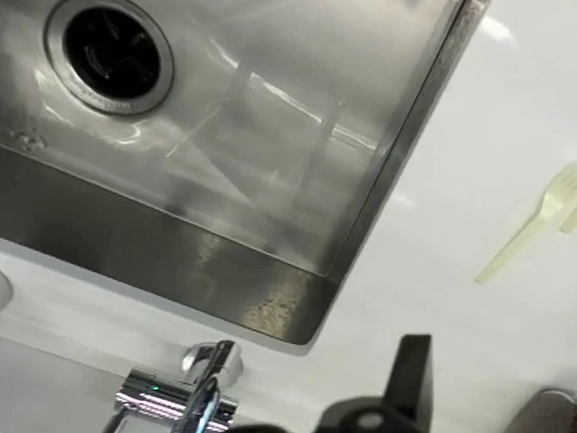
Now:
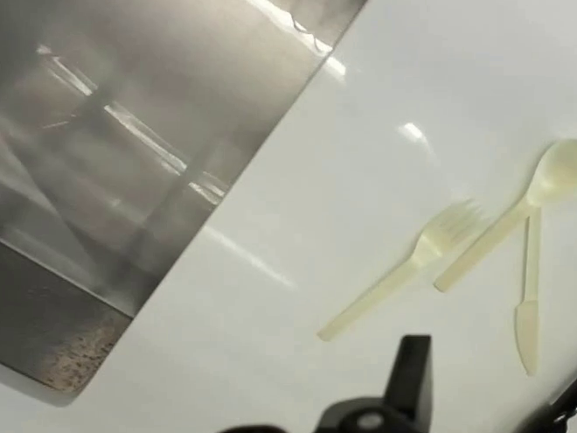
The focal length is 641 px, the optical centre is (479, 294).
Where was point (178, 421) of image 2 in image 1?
[383, 355]
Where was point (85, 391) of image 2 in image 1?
[316, 344]
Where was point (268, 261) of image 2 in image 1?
[431, 232]
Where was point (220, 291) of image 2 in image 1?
[400, 260]
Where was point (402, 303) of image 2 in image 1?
[537, 247]
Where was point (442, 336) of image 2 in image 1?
[572, 267]
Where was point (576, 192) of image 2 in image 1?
out of view
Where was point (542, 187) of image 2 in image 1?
out of view
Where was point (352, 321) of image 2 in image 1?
[500, 266]
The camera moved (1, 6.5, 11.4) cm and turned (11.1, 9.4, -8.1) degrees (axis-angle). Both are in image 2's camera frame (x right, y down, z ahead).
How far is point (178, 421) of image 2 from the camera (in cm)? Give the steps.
Match in image 1: (383, 355)
Lens distortion: small
Corrected for the turn = (383, 355) rotated by (-11.1, -9.4, 8.1) degrees = (248, 466)
Parallax in x = 248 − 178 = 70 px
Pixels from centre = 248 − 479 = -231 px
Depth = (focal length × move right − pixels from centre × move ahead) ÷ parallax = (641 × 1 − (-231) × 11.4) ÷ 70 = (641 − (-2633.4)) ÷ 70 = 3274.4 ÷ 70 = 46.8 cm
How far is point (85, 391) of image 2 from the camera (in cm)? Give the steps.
Match in image 1: (316, 344)
Lens distortion: small
Corrected for the turn = (316, 344) rotated by (-11.1, -9.4, 8.1) degrees = (175, 445)
Parallax in x = 175 − 85 = 90 px
Pixels from centre = 175 − 479 = -304 px
Depth = (focal length × move right − pixels from centre × move ahead) ÷ parallax = (641 × 1 − (-304) × 11.4) ÷ 90 = (641 − (-3465.6)) ÷ 90 = 4106.6 ÷ 90 = 45.6 cm
